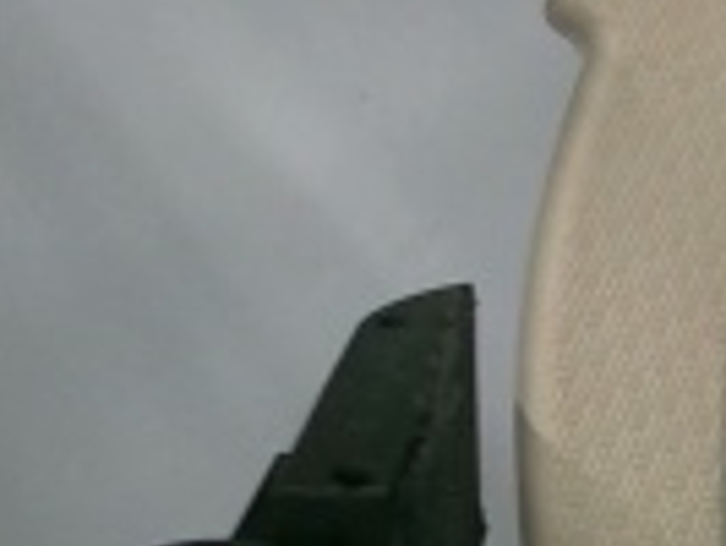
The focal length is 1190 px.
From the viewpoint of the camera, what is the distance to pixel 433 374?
0.088 meters

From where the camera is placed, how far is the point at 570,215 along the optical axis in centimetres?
9.5

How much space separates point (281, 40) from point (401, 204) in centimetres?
3.7

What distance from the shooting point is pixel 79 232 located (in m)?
0.177

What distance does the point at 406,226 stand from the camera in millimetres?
167

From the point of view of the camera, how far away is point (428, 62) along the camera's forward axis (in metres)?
0.181

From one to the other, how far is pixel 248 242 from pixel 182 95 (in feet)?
0.096

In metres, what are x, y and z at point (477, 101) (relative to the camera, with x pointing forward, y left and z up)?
(0.175, -0.017, 0.025)

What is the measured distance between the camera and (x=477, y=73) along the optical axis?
17.8 cm

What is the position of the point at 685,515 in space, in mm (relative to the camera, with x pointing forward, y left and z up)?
(89, -25, -19)

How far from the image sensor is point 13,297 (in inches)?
6.85

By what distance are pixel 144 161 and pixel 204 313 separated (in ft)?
0.093

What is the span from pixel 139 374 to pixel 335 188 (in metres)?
0.037

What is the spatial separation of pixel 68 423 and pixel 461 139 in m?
0.065

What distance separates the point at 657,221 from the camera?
0.095 meters

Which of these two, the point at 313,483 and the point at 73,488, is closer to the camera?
the point at 313,483

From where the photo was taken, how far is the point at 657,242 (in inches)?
3.73

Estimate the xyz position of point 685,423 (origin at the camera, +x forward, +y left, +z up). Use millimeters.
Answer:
(91, -25, -12)

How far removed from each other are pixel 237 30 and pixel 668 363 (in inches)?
4.58
